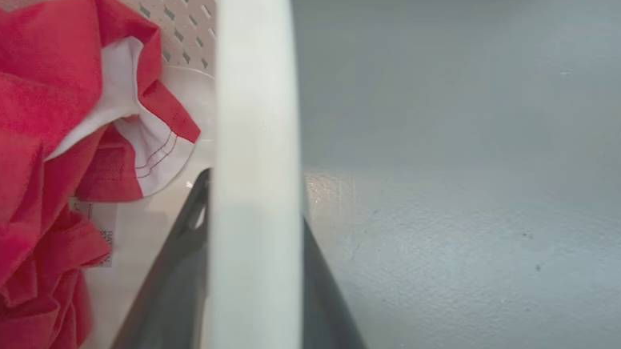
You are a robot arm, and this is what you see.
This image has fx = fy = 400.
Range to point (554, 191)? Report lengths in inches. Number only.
8
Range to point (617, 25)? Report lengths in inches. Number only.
9
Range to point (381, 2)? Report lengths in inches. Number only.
9
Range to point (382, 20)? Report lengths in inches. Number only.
9
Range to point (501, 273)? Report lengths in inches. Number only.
8
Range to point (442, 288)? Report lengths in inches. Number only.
8
